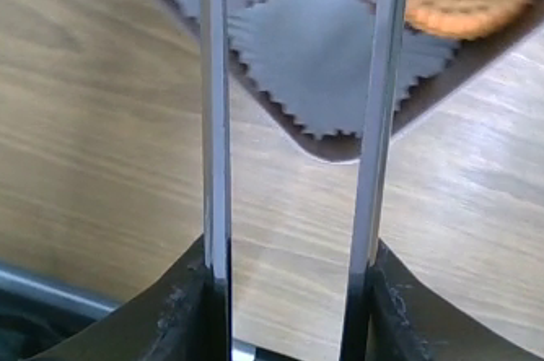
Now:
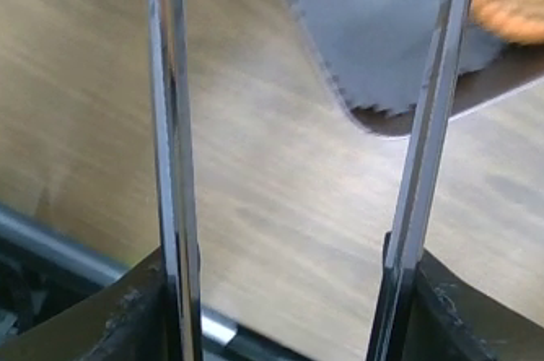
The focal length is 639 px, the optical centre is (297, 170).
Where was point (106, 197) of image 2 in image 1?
[106, 247]
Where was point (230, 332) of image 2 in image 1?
[249, 356]
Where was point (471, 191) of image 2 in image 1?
[450, 187]
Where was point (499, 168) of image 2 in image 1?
[471, 160]
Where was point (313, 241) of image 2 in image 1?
[305, 259]
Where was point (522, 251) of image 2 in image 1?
[518, 238]
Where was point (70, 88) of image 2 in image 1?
[50, 155]
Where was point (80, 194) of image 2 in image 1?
[83, 248]
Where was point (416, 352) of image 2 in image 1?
on the gripper
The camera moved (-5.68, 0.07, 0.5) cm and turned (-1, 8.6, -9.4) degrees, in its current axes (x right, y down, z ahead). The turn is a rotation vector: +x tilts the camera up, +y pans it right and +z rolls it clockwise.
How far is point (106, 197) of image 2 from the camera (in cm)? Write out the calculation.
In image 1: (106, 247)
Lens distortion: small
With the camera's turn undone = (106, 247) rotated by (1, -8.6, 9.4) degrees = (-13, 198)
Disparity in x = -13 - 106 = -119 px
Pixels from centre = -13 - 297 = -310 px
Depth = (focal length × move right - pixels from centre × move ahead) / disparity = (639 × (-5.68) - (-310) × 0.5) / (-119) = (-3629.52 - (-155)) / (-119) = -3474.52 / (-119) = 29.2 cm
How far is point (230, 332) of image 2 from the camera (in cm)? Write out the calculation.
In image 1: (249, 356)
Lens distortion: small
With the camera's turn undone = (249, 356) rotated by (1, -8.6, 9.4) degrees = (122, 330)
Disparity in x = 122 - 230 = -108 px
Pixels from centre = 122 - 297 = -175 px
Depth = (focal length × move right - pixels from centre × move ahead) / disparity = (639 × (-5.68) - (-175) × 0.5) / (-108) = (-3629.52 - (-87.5)) / (-108) = -3542.02 / (-108) = 32.8 cm
